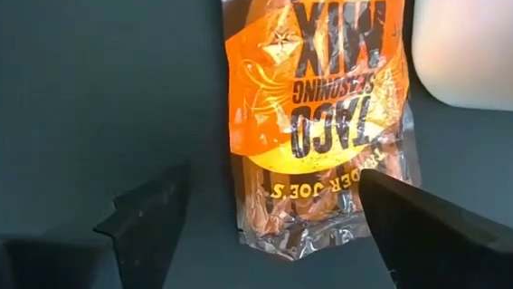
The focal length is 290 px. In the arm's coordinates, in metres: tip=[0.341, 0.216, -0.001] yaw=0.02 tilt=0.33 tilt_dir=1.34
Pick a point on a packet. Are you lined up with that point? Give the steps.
Packet: at (322, 124)
Spot straight below the gripper: (278, 177)
Gap right in the image ≈ 0.012 m
Gap up in the image ≈ 0.020 m
Image right, in the arm's axes = (cos(yaw), sin(yaw)) = (cos(0.02), sin(0.02)) = (1.000, 0.020)
Image up, in the arm's axes = (-sin(yaw), cos(yaw)) = (-0.020, 1.000)
Move = gap right × image right + gap up × image up = 0.012 × (1.000, 0.020) + 0.020 × (-0.020, 1.000) = (0.012, 0.020) m
Target = tip + move = (0.341, 0.216) + (0.012, 0.020) = (0.353, 0.236) m
Length of the move = √(0.012² + 0.020²) = 0.023 m
Lined up (within 0.02 m)? 0.023 ≥ 0.02, so no
